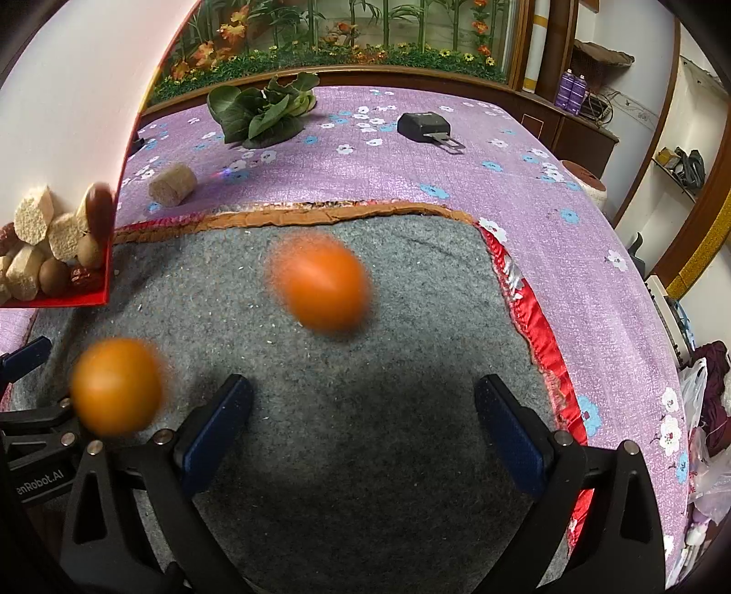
The spot at [182, 114] has a depth from the camera of 457 millimeters.
From where the picture was taken, the spot at [303, 216] is about 169 millimeters away.
The distance from the camera to the spot at [205, 452] is 67 millimeters.
From the camera's viewpoint, the farther of the spot at [252, 359] and the spot at [521, 459] is the spot at [252, 359].
Of the spot at [392, 172] and the spot at [437, 485], the shallower in depth is the spot at [437, 485].
A straight line from the spot at [521, 459] to the spot at [252, 359] would be 116 millimeters long.
